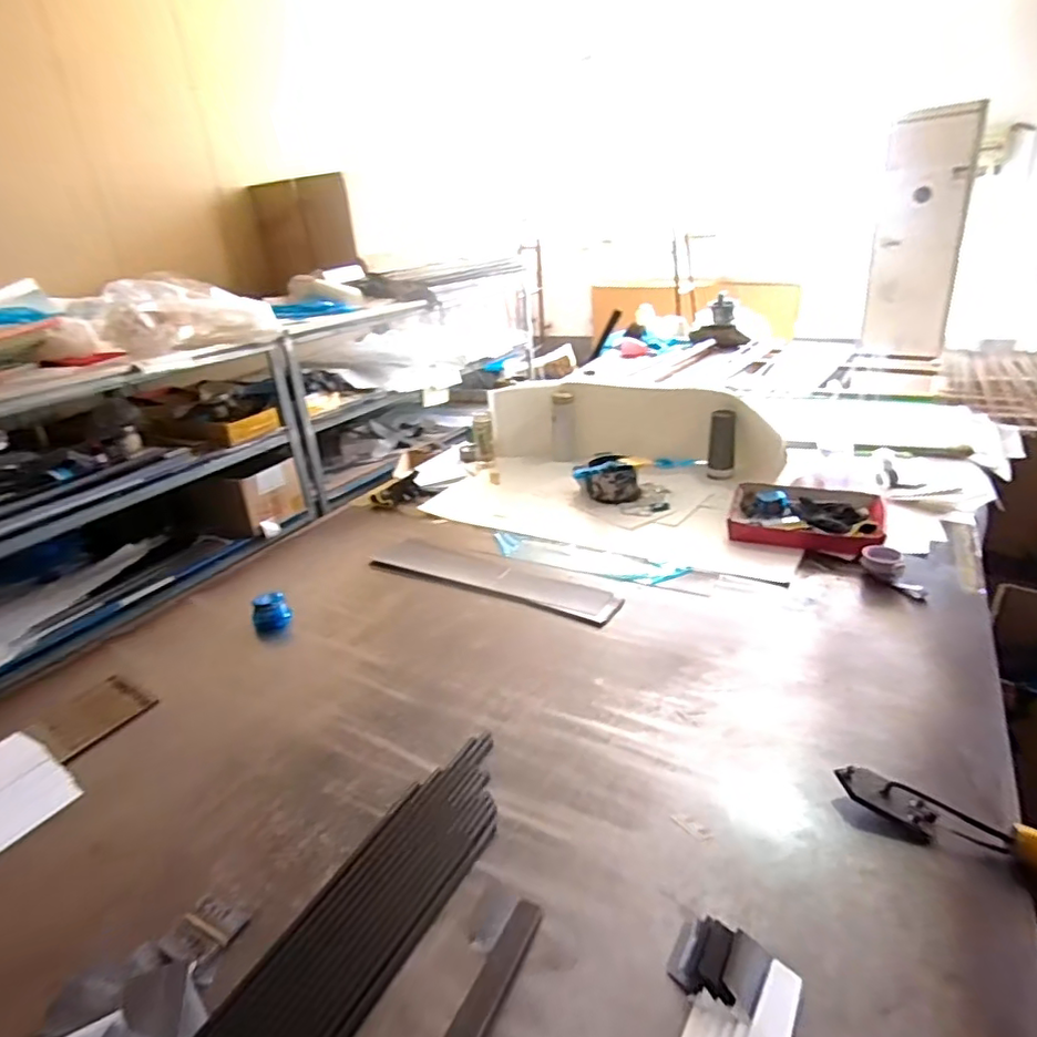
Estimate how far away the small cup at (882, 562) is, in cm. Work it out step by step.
Edge pixels: (859, 563), (905, 563)
Physical size ≈ 8.7 cm
Size in pixels = 905 − 859 = 46 px
Focal length ≈ 630 px
Depth = focal length × physical size / size in pixels = 630 × 8.7 / 46 = 119.2 cm
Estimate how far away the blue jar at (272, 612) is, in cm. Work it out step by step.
Edge pixels: (272, 591), (272, 638)
Physical size ≈ 9.1 cm
Size in pixels = 638 − 591 = 47 px
Depth = focal length × physical size / size in pixels = 630 × 9.1 / 47 = 122.0 cm
